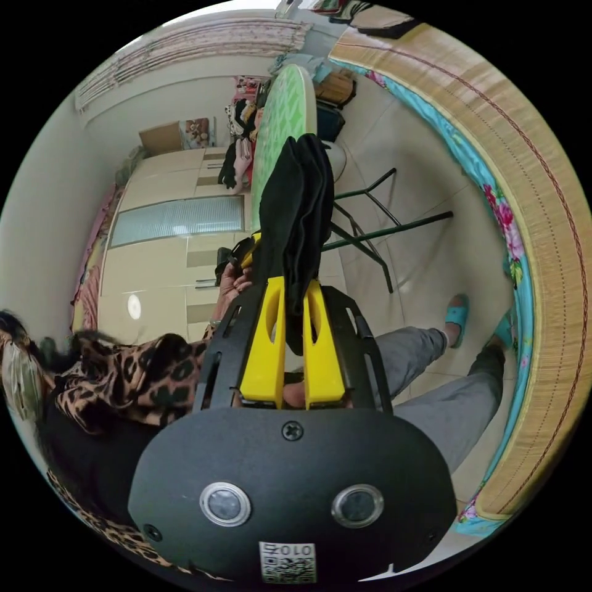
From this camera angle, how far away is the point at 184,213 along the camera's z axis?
1.32m

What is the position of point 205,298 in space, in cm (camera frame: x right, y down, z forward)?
(-75.3, -2.8, 129.6)

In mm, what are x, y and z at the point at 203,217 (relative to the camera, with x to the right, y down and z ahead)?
(-874, -784, 1359)

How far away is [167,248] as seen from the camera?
1.23 m

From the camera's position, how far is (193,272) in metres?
1.28

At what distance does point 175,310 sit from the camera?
1.21 metres

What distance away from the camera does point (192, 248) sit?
4.254 feet

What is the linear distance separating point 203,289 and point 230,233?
21.61 inches

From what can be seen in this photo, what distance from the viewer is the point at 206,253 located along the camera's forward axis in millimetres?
1329

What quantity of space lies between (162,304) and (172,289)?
0.16 meters

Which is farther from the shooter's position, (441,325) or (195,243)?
(195,243)

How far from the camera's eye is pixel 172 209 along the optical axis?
129.0 centimetres

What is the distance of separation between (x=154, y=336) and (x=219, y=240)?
3.271 ft

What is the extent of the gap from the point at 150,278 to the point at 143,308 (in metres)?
0.26

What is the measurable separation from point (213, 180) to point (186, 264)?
103.7 cm

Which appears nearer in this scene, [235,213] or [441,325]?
[441,325]

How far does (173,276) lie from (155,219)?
2.227 feet

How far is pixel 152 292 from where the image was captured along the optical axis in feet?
3.81

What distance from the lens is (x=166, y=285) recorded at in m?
1.21

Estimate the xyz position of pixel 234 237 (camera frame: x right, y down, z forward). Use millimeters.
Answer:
(-564, -576, 1406)
